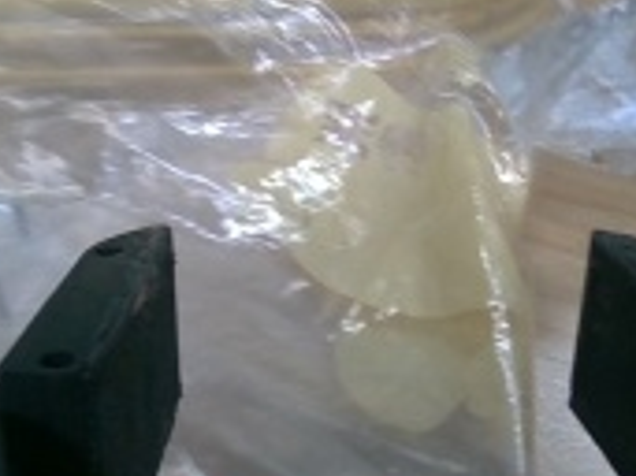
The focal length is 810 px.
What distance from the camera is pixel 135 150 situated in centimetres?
14.0

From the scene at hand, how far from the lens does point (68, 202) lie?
0.137 meters

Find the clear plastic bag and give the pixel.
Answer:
(344, 280)

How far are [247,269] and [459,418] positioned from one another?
0.040 meters

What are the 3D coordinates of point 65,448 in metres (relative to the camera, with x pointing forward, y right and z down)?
(0.068, -0.021, 0.018)

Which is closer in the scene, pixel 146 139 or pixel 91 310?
pixel 91 310

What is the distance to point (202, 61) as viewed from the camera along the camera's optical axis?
14.9 centimetres

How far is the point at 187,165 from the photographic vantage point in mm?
136

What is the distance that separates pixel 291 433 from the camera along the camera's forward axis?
0.103 metres

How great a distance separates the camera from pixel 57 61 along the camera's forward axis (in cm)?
15.3

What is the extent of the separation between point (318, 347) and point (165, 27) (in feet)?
0.240

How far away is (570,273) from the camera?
0.136 metres

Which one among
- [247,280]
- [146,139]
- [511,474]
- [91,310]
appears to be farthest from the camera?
[146,139]

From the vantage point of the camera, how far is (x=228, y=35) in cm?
15.0

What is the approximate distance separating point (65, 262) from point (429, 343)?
0.061 m

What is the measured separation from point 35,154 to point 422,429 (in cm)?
8.5

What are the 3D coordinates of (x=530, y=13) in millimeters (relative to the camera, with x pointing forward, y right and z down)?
(150, 39, -41)
